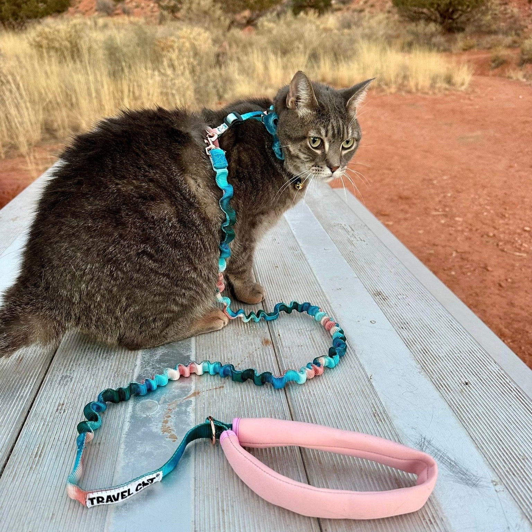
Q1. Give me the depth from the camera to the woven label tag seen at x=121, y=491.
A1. 49.0 cm

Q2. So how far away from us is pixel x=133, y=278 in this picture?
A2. 64.7 cm

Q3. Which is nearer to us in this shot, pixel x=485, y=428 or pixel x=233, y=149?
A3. pixel x=485, y=428

